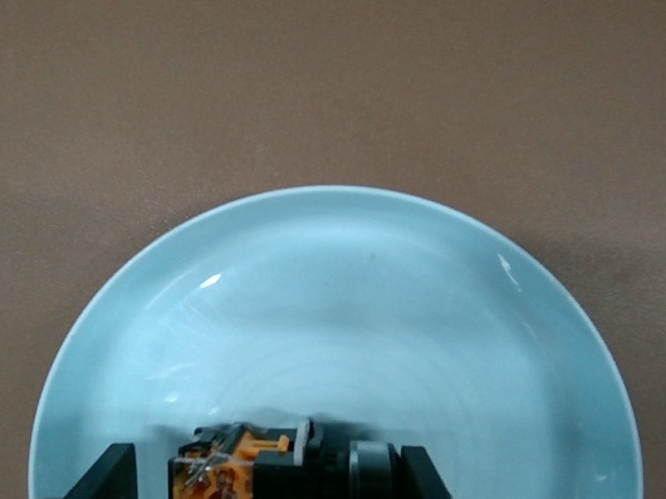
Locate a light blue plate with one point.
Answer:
[343, 299]
